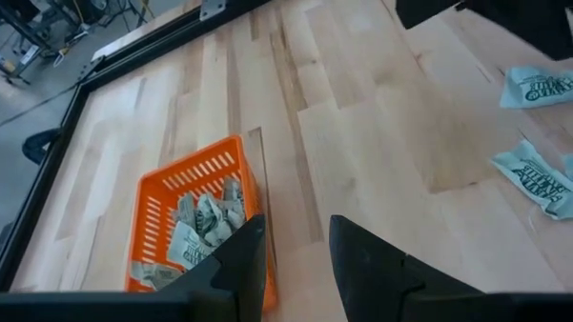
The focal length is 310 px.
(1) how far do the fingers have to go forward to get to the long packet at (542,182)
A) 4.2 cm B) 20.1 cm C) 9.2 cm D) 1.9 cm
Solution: C)
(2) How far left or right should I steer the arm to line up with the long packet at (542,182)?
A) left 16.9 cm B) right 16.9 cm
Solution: B)
